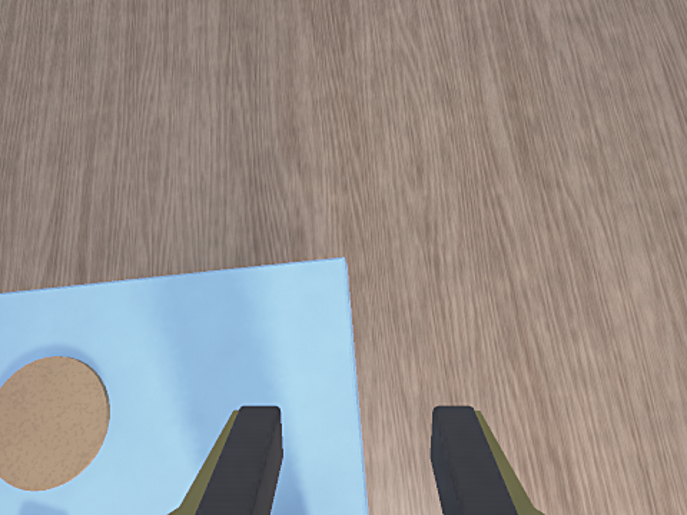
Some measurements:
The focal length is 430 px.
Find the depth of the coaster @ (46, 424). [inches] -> 12.6 inches
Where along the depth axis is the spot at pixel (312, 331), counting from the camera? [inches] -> 12.7 inches
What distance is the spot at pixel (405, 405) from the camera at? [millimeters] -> 902 millimeters
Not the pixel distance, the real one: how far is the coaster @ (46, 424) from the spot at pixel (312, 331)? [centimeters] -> 20.4 centimeters
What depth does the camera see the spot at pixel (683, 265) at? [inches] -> 36.1 inches
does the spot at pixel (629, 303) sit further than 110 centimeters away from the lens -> no
